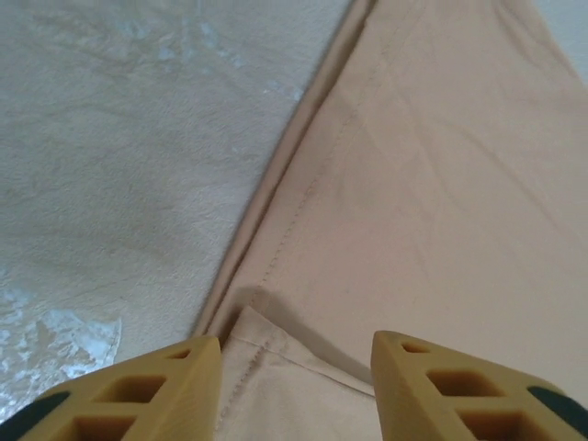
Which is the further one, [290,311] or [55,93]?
[290,311]

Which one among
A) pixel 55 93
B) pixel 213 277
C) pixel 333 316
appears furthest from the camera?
pixel 333 316

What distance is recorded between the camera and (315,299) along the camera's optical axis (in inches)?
5.54

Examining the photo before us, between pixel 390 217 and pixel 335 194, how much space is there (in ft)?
0.094

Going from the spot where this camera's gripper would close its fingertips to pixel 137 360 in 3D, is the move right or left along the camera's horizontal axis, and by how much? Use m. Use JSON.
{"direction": "left", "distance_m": 0.034}

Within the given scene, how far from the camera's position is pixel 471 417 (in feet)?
0.192

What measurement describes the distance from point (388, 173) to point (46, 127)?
11.9 cm

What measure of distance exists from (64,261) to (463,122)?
0.541ft

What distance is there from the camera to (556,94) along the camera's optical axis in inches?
7.21

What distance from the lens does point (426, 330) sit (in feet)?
0.546

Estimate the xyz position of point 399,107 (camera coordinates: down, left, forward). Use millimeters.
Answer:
(-45, -44, 146)

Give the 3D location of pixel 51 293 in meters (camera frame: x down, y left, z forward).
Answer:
(0.022, 0.071, 0.105)

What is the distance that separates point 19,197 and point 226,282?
0.066m

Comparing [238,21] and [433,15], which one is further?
[433,15]

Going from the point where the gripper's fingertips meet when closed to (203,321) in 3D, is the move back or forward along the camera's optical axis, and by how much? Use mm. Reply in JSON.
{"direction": "forward", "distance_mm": 31}

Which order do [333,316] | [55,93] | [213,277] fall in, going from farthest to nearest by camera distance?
[333,316]
[213,277]
[55,93]

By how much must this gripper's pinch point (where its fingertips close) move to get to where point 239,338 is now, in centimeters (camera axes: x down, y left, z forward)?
(1.0, 1.9, 3.6)

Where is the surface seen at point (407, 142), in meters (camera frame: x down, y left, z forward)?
(-0.031, -0.049, 0.149)

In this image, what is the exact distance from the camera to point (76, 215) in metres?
0.105

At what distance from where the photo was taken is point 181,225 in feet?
0.386

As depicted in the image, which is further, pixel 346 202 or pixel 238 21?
pixel 346 202

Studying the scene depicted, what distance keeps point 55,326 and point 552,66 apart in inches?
9.55

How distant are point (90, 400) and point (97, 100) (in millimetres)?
81

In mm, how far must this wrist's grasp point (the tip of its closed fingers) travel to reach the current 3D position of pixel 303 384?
59

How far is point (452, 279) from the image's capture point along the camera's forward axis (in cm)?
16.9

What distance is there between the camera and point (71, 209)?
10.5 cm

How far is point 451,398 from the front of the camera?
6.1 centimetres
